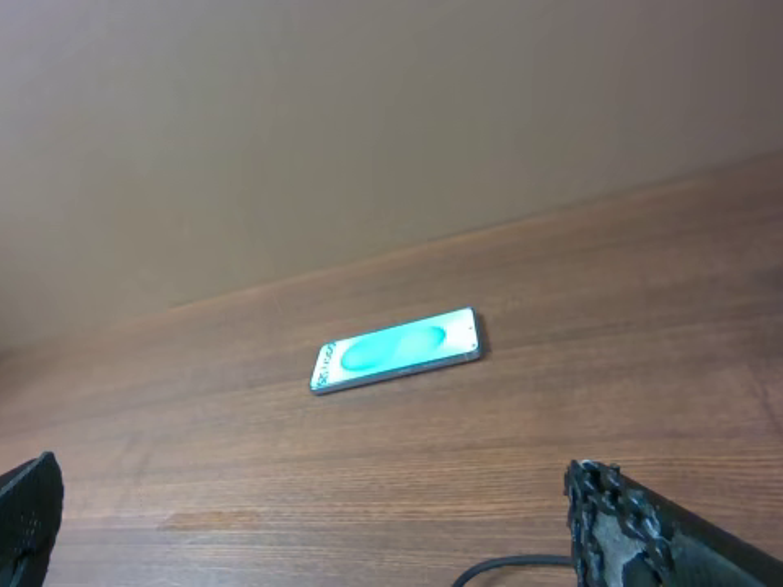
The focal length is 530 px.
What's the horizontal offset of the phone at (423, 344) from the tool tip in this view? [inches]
Right by 3.3 in

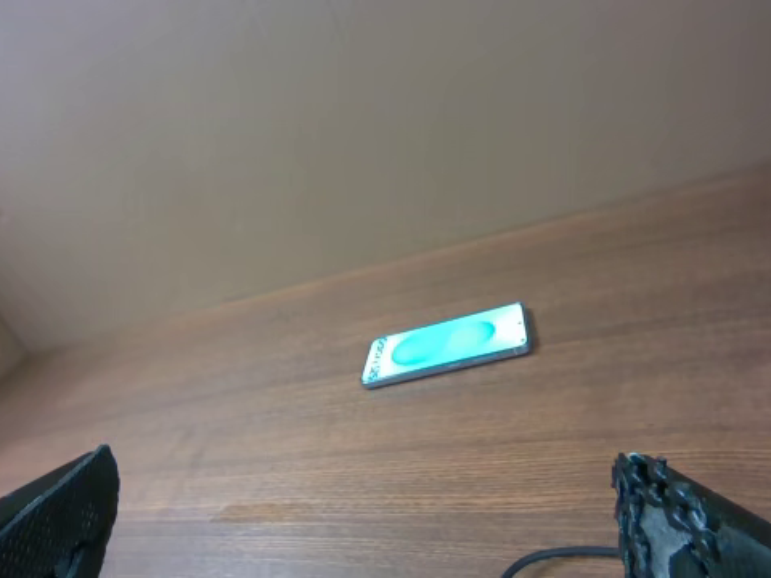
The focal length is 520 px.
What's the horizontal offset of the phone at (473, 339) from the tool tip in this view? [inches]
Right by 3.3 in

